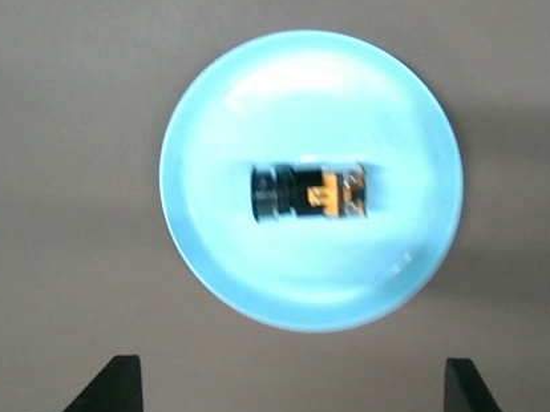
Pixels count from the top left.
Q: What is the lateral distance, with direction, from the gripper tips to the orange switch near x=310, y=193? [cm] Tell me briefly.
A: Approximately 0.1 centimeters to the right.
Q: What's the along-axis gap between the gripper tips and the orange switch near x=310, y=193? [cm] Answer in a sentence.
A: I'd say 13.8 centimeters.
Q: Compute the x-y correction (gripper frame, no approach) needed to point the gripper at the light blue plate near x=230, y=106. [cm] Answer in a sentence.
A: Move the gripper 4.9 centimeters to the left and 10.1 centimeters up.
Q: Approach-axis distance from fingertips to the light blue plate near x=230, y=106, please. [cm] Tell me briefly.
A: 16.4 centimeters from the fingertips.
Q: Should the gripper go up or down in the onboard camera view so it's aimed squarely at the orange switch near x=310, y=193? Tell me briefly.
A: Up, in the image.
